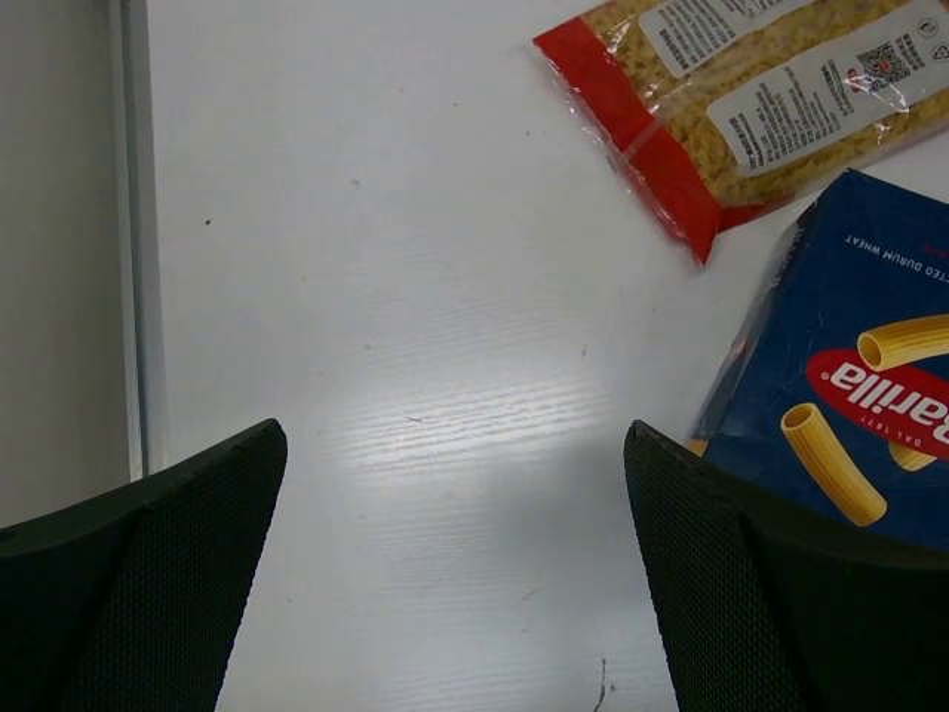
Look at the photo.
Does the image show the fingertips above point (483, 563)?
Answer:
Yes
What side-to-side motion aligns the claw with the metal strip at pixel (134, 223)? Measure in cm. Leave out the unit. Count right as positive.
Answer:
-25.2
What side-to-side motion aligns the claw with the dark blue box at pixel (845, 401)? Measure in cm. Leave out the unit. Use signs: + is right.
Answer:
17.9
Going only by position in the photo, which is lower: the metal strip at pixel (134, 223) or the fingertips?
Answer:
The fingertips
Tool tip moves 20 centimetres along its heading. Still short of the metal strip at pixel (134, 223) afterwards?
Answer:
Yes
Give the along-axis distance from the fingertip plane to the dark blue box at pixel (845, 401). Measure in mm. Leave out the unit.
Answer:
76
